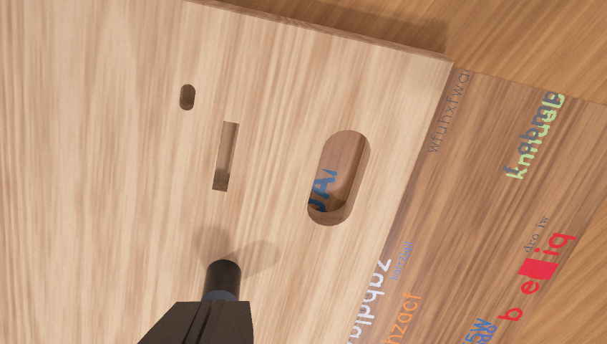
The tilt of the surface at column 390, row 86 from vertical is 90 degrees.
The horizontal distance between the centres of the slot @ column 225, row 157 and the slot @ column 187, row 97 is 1 inch.
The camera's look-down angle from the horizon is 62 degrees.
